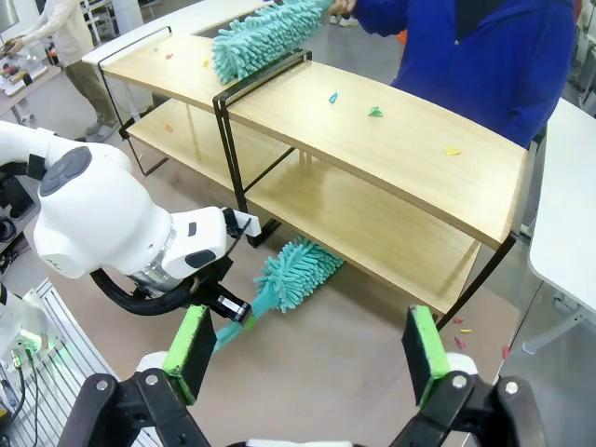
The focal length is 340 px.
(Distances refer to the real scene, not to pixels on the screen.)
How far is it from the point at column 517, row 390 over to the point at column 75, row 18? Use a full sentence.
The actual distance between the point at column 517, row 390 and the point at column 75, row 18 is close to 84.9 in.
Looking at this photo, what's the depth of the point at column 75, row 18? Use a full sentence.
The camera is separated from the point at column 75, row 18 by 50.9 in.
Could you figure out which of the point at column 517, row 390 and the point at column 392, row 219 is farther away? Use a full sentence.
Of the pair the point at column 517, row 390 and the point at column 392, row 219, the one farther out is the point at column 392, row 219.
